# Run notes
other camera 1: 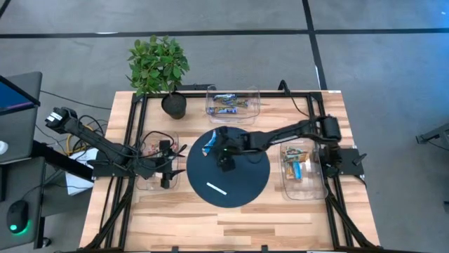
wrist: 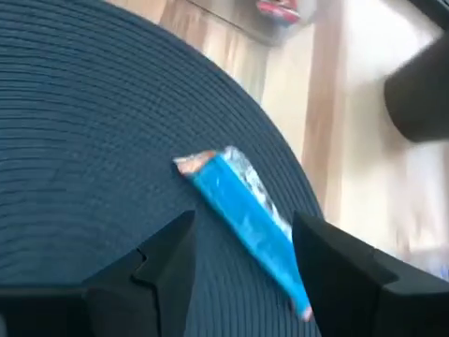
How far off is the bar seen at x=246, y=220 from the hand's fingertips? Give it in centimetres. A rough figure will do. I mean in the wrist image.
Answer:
Approx. 7 centimeters
